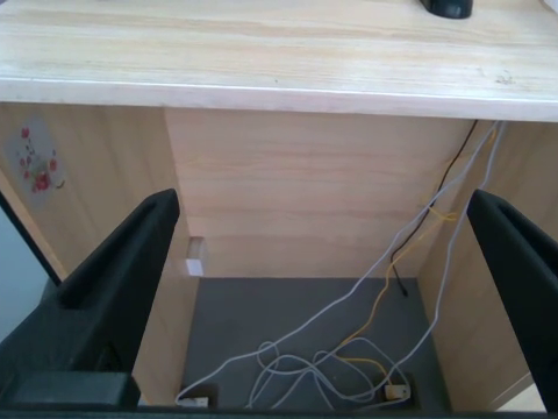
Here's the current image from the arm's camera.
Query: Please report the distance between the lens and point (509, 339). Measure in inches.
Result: Approximately 31 in
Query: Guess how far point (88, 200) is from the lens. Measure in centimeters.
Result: Approximately 53 cm
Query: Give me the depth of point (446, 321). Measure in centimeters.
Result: Approximately 107 cm
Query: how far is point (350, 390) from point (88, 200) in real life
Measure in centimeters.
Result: Approximately 87 cm
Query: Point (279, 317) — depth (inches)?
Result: Approximately 47 in
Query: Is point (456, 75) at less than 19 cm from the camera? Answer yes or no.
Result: No
